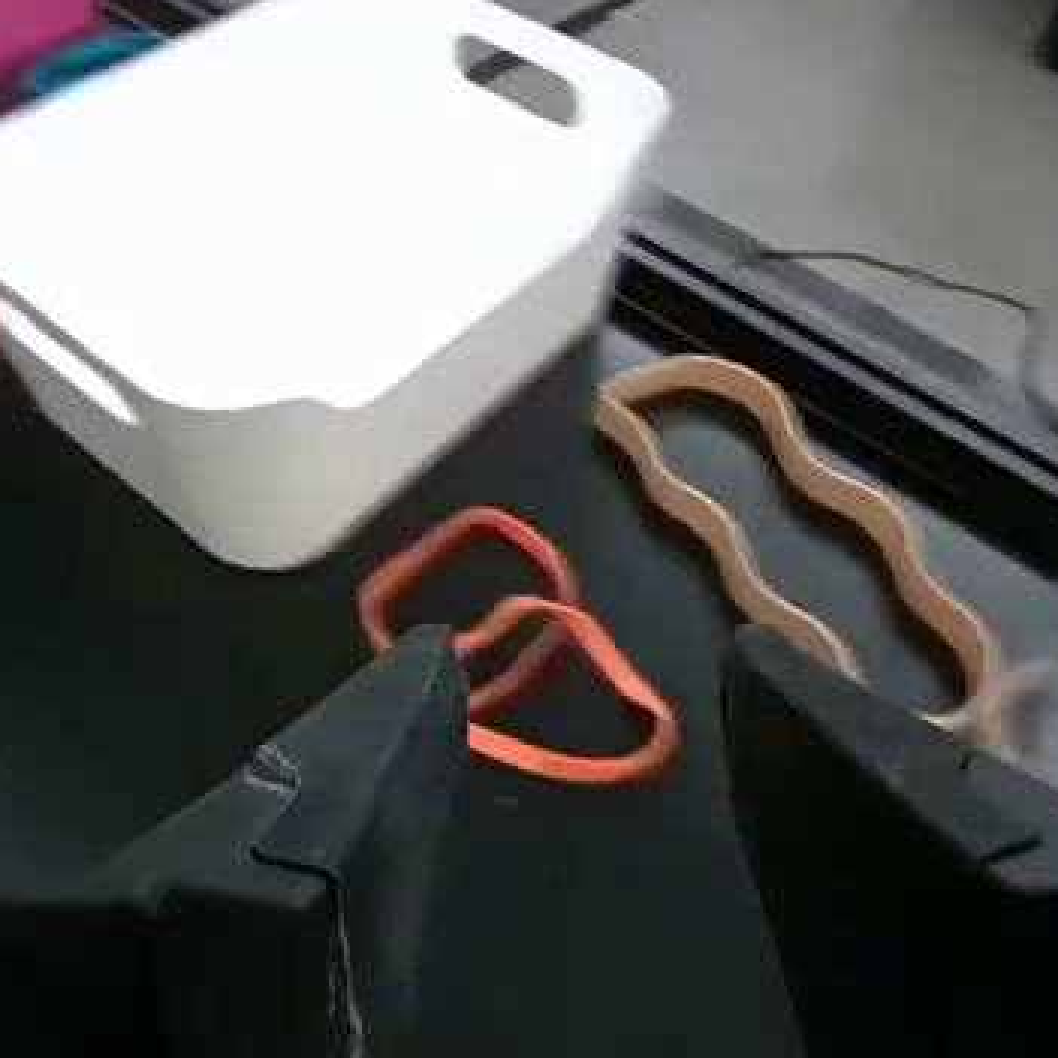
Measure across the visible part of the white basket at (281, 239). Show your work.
Actual size: about 15.1 cm
Opposite edges: (175, 43), (487, 407)
Apparent size = sqrt((487 - 175)^2 + (407 - 43)^2) = 479 px
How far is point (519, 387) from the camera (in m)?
0.340
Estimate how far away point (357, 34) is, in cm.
34.9
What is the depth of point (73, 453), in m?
0.312
